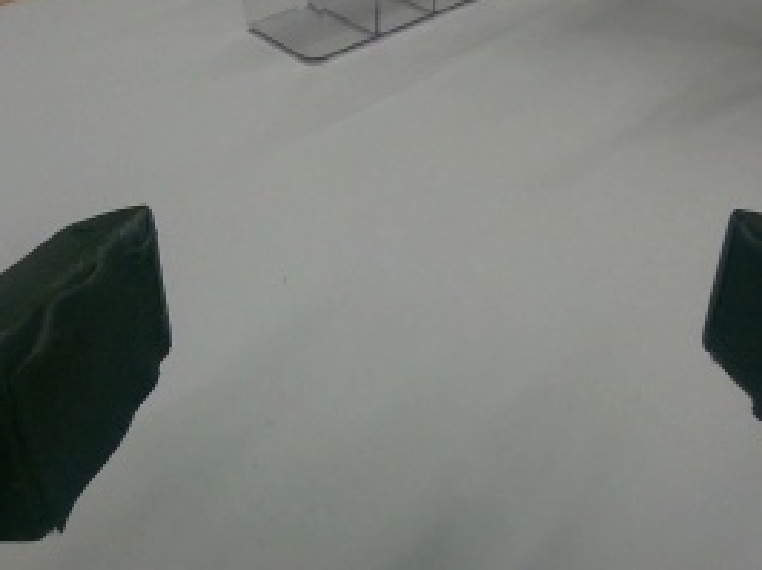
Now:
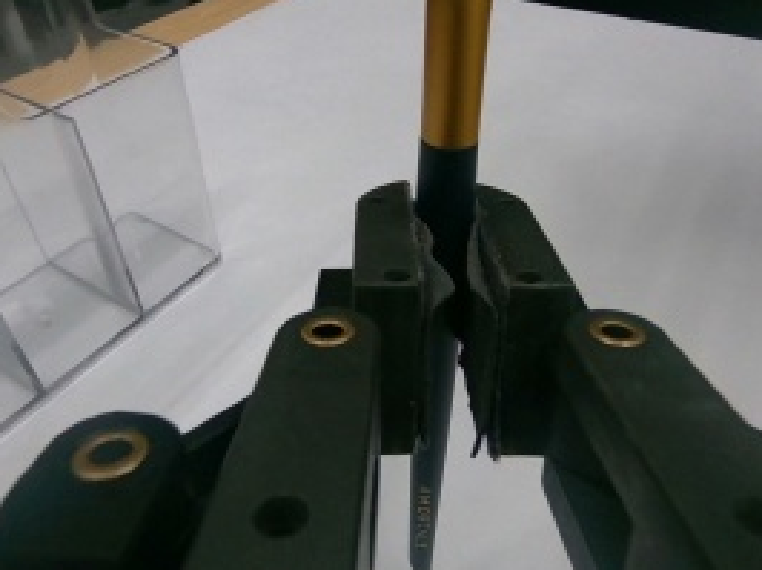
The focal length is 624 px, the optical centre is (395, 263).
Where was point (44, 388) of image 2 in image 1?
[379, 33]
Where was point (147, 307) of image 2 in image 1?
[436, 10]
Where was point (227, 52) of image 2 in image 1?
out of view
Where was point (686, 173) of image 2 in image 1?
out of view
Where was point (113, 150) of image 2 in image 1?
out of view
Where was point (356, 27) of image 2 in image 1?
out of view
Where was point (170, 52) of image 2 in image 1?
out of view
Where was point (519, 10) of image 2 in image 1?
out of view
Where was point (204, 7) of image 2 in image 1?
out of view
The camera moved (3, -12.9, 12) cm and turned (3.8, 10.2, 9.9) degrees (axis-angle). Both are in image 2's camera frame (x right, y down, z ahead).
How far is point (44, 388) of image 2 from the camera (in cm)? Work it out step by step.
Match in image 1: (379, 33)
Lens distortion: small
With the camera's turn undone = (379, 33) rotated by (-3.8, -10.2, -9.9) degrees = (232, 89)
Disparity in y = 89 - 388 = -299 px
Pixels from centre = 89 - 263 = -174 px
Depth = (focal length × move down - pixels from centre × move ahead) / disparity = (624 × (-12.9) - (-174) × 12) / (-299) = (-8049.6 - (-2088)) / (-299) = -5961.6 / (-299) = 19.9 cm
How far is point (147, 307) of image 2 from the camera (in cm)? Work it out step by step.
Match in image 1: (436, 10)
Lens distortion: small
With the camera's turn undone = (436, 10) rotated by (-3.8, -10.2, -9.9) degrees = (285, 61)
Disparity in y = 61 - 307 = -246 px
Pixels from centre = 61 - 263 = -202 px
Depth = (focal length × move down - pixels from centre × move ahead) / disparity = (624 × (-12.9) - (-202) × 12) / (-246) = (-8049.6 - (-2424)) / (-246) = -5625.6 / (-246) = 22.9 cm
